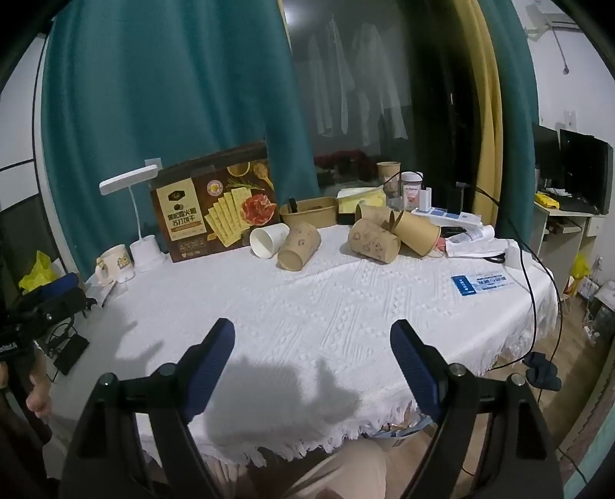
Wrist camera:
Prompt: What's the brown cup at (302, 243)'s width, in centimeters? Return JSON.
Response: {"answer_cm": 6.1}

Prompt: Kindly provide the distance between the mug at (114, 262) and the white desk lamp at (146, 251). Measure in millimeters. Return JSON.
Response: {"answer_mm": 113}

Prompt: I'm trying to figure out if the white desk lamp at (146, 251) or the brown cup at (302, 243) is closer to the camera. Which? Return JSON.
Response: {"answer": "brown cup"}

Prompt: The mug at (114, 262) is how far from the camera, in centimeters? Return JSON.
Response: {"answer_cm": 51.5}

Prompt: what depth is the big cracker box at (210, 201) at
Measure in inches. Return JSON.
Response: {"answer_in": 21.4}

